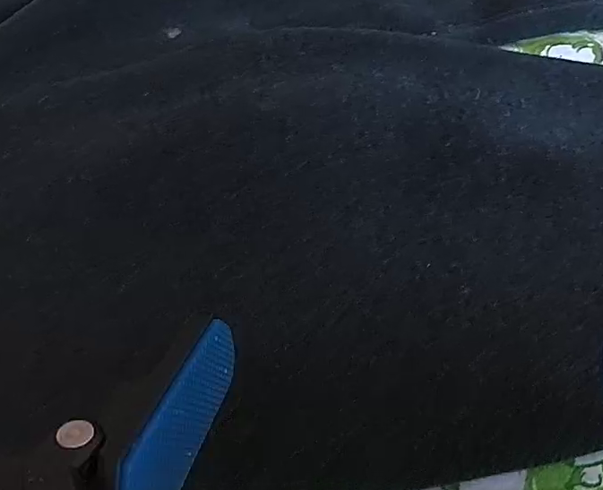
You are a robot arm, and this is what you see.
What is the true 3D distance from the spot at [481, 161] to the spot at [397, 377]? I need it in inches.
2.9 inches
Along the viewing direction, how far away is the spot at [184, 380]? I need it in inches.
3.8 inches
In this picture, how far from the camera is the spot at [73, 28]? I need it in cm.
22.1 centimeters
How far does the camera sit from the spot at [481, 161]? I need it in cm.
16.4 centimeters
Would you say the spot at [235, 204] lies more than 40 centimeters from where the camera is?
Nope
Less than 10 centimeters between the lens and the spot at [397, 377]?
Nope
